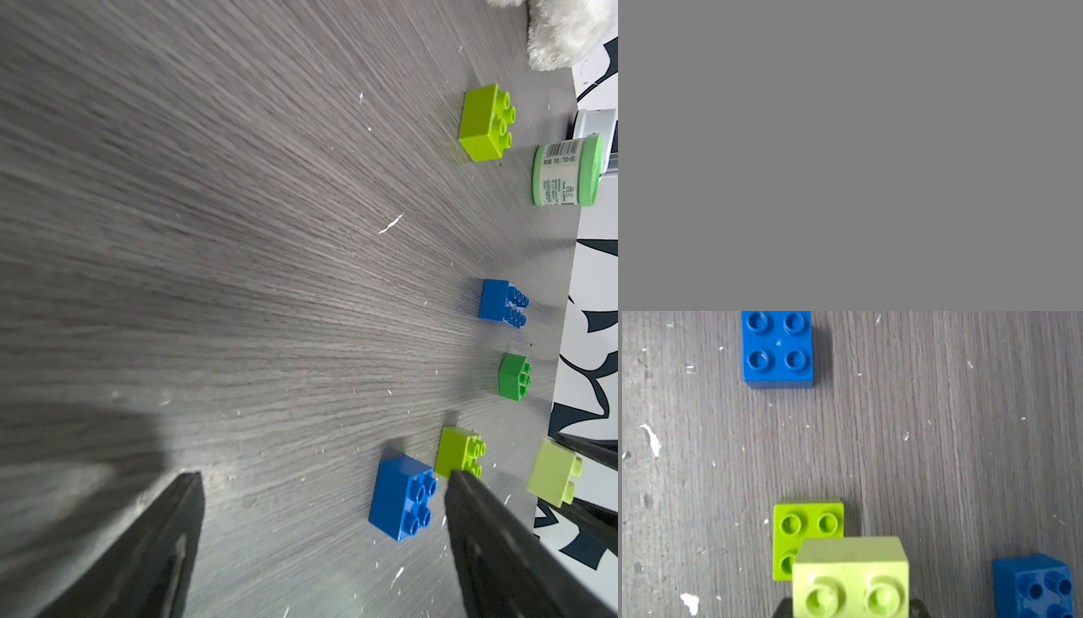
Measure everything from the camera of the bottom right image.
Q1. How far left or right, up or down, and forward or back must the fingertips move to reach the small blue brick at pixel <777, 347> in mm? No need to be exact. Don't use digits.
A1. Thirty-nine millimetres left, then sixty millimetres up, then eighty millimetres forward.

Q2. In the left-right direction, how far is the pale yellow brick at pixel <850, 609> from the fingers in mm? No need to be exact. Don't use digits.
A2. Three millimetres left.

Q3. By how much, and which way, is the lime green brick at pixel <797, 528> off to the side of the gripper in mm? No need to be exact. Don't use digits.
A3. Thirty millimetres left.

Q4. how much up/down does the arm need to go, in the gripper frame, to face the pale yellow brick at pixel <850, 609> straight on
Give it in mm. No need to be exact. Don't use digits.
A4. Thirteen millimetres up.

